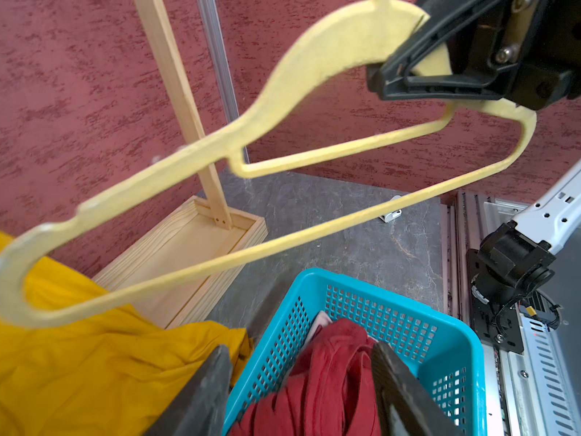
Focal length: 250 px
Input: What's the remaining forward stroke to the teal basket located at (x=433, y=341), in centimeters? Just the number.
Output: 18.0
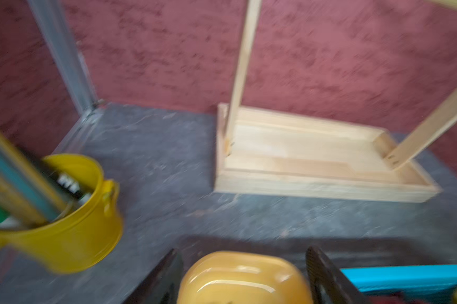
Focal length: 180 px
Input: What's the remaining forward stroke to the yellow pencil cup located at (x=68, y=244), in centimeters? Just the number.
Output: 7.2
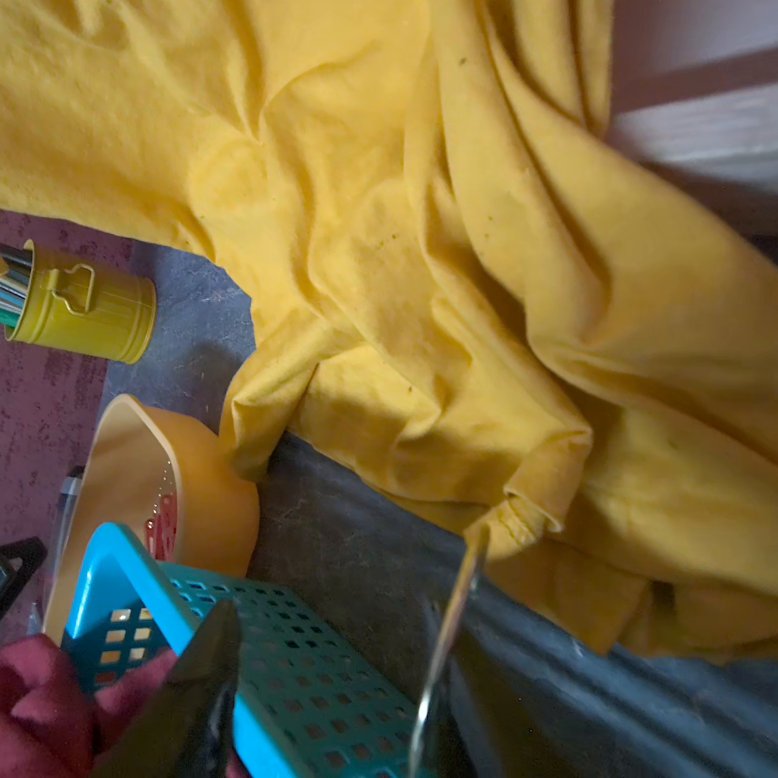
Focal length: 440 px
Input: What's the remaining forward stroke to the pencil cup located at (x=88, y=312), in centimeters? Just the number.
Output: 33.9
